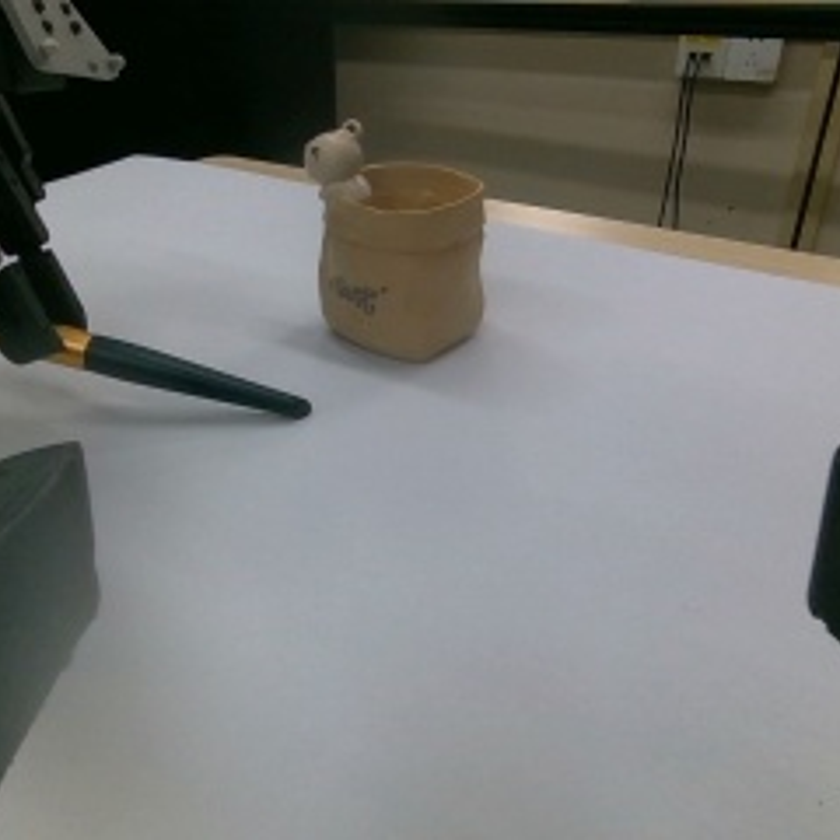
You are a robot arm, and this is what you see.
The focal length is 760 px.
Measured across, the tan pot comes to 3.0 inches.
